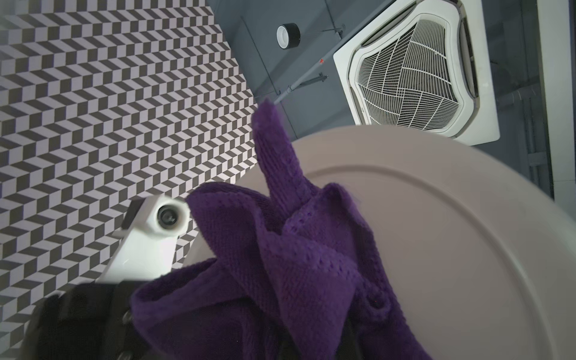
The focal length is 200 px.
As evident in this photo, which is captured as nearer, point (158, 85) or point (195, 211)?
point (195, 211)

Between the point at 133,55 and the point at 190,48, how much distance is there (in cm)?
14.4

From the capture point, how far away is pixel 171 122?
56.5 centimetres

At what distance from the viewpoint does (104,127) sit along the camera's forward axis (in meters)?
0.490

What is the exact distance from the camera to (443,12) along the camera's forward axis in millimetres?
884

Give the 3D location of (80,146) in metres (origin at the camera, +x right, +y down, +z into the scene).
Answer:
(-0.507, -0.090, 0.467)

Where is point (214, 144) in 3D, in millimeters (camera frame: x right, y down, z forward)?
(-261, -125, 628)

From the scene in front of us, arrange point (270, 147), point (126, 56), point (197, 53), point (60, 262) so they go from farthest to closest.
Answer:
point (197, 53) → point (126, 56) → point (60, 262) → point (270, 147)

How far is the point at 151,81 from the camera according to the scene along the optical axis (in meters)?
0.543

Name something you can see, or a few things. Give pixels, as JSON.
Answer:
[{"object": "purple knitted cloth", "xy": [296, 249]}]

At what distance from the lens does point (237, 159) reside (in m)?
0.665

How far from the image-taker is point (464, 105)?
38.83 inches

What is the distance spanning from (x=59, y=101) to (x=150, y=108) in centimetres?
16.4

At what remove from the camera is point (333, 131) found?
118 millimetres

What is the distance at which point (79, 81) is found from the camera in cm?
46.9

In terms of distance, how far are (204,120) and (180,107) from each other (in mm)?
68

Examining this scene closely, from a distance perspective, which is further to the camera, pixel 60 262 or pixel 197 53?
pixel 197 53

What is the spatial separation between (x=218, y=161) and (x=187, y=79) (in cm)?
23.7
